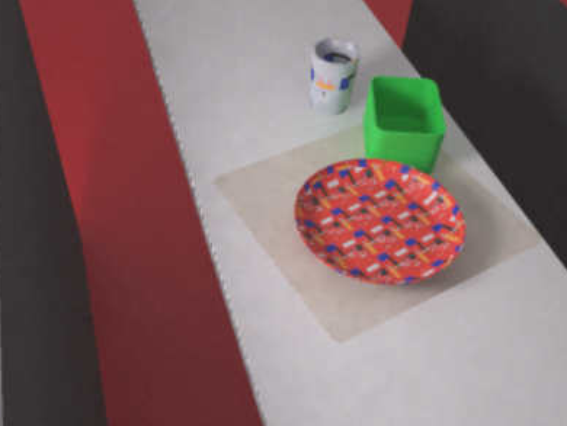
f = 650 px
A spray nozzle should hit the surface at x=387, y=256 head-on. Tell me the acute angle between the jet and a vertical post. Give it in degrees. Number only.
0

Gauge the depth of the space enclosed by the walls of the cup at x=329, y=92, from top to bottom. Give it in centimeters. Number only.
10.5

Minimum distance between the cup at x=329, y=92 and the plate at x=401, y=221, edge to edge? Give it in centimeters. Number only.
15.7

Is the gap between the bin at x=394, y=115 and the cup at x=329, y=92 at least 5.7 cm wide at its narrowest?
No

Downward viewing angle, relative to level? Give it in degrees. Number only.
46

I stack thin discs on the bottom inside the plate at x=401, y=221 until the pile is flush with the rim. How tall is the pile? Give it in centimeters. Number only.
3.0

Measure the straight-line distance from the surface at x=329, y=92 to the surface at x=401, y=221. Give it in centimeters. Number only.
29.2

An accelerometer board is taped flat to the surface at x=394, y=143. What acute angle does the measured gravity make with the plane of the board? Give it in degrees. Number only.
0

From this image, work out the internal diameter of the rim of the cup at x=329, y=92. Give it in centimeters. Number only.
7.6

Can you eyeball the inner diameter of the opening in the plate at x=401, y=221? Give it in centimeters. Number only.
25.9

